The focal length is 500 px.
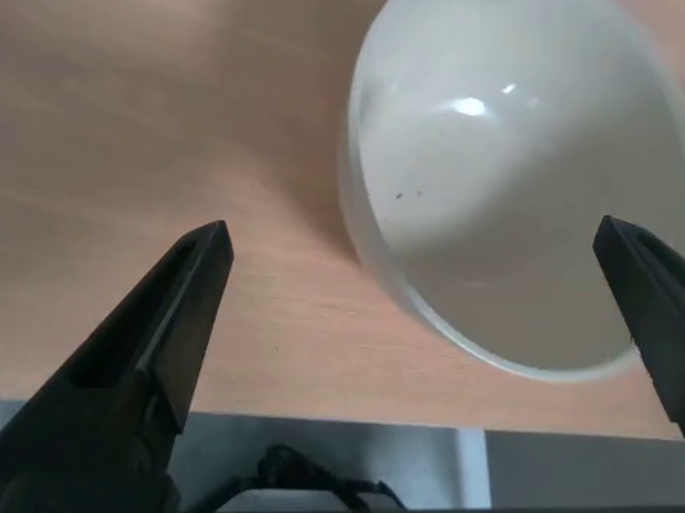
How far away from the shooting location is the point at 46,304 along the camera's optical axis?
0.505 ft

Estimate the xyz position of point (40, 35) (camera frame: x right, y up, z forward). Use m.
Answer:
(-0.099, 0.073, 0.168)

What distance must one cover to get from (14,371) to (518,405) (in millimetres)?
181

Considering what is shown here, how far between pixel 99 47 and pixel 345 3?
0.10 metres

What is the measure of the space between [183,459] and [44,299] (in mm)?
787

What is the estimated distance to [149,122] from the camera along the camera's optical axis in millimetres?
175

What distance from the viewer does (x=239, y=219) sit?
178 mm

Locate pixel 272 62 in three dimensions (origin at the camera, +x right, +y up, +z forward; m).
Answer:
(-0.027, 0.076, 0.195)

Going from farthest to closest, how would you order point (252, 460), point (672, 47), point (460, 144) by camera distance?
1. point (252, 460)
2. point (672, 47)
3. point (460, 144)

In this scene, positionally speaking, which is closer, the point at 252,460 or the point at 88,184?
the point at 88,184

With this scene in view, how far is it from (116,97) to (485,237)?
14.9cm

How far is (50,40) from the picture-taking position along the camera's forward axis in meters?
0.17

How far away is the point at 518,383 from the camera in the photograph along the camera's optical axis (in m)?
0.20

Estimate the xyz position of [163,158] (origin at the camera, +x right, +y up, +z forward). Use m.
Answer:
(-0.061, 0.034, 0.174)

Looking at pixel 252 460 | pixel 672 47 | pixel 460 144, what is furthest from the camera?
pixel 252 460

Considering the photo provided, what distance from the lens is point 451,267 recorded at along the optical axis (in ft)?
0.66

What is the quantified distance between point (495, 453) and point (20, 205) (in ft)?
2.99

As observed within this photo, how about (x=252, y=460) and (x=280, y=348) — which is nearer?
(x=280, y=348)

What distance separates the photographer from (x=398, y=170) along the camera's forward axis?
0.658 feet

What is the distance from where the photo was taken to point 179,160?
176 millimetres

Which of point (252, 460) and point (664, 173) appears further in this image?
point (252, 460)

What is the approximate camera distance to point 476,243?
20.6 centimetres

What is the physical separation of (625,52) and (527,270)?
3.61 inches
